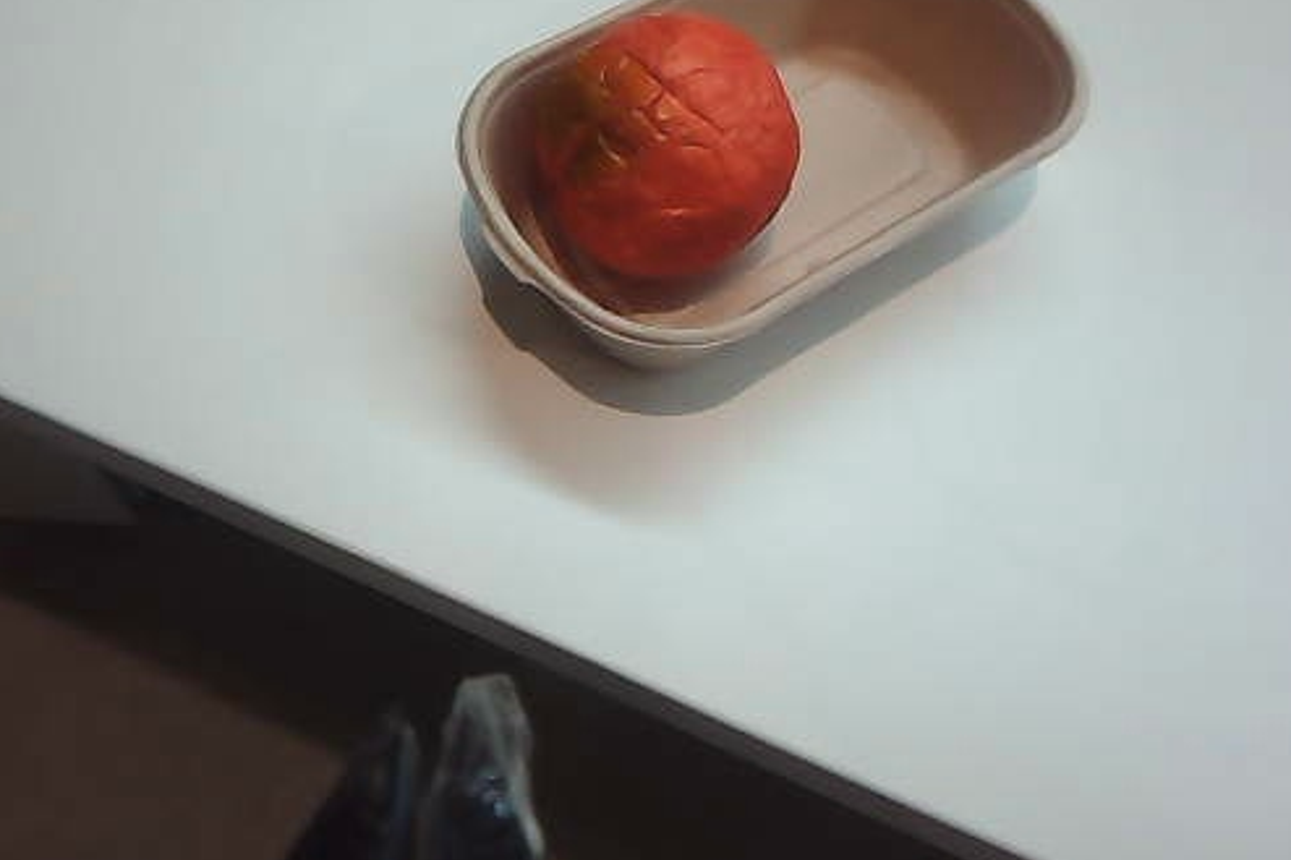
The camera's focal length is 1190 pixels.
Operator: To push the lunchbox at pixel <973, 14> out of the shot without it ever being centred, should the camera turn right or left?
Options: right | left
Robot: left
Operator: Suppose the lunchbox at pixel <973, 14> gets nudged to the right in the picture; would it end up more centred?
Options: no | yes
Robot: no
